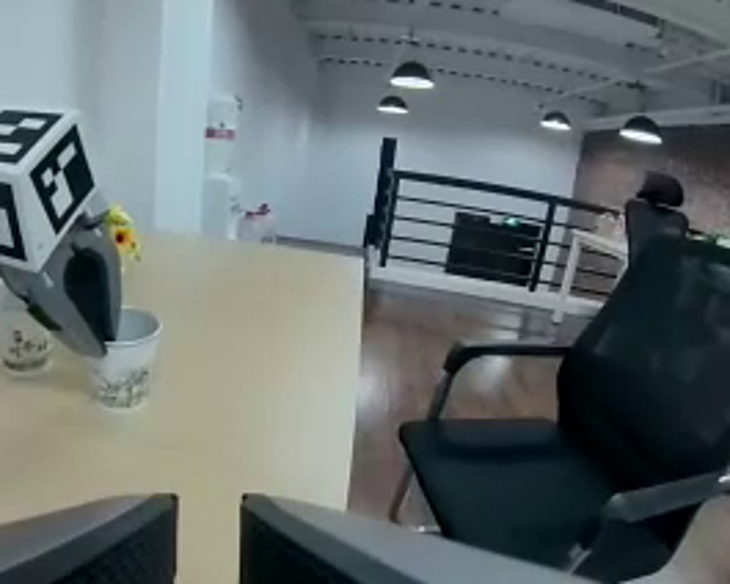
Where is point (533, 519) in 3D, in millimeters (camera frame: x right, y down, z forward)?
(331, 406, 746)

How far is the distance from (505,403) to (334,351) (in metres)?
1.83

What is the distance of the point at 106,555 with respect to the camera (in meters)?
0.06

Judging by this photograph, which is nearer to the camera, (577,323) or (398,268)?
(577,323)

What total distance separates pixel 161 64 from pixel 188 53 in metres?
0.24

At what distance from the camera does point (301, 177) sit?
5.27 meters

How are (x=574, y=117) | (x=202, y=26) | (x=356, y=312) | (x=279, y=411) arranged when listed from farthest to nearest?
(x=574, y=117), (x=202, y=26), (x=356, y=312), (x=279, y=411)

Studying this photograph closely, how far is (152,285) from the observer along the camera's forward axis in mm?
654

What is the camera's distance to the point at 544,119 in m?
5.25

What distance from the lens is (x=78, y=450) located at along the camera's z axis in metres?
0.28

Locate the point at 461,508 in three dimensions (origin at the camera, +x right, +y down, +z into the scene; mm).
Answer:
(192, 384, 744)

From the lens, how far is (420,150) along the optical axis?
5407 mm

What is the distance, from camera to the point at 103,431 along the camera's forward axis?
1.024 feet

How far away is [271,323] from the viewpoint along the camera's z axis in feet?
2.01

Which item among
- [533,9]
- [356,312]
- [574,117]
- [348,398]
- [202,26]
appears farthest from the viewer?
[574,117]

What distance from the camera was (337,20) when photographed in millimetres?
4350

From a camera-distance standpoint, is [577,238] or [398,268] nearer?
[577,238]

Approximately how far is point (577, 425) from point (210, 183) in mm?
1790

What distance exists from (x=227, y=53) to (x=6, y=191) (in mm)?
2854

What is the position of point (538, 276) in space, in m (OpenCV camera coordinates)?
(1.461, -0.126, 3.648)

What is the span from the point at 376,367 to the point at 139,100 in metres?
1.78

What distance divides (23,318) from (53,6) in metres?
1.17

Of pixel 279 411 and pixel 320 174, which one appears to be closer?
pixel 279 411
